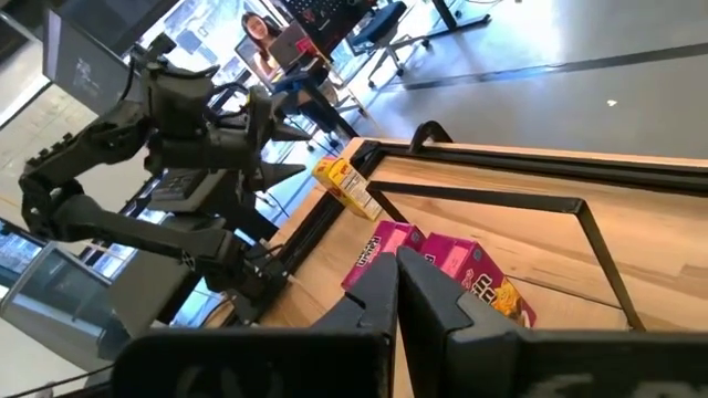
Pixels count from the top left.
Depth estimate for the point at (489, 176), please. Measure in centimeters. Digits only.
52.2

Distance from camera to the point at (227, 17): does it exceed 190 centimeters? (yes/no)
yes

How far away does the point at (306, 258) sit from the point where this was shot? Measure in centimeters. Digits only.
69.8

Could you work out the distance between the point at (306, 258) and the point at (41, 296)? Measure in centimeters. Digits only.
153.4

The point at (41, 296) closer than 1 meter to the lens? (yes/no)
no

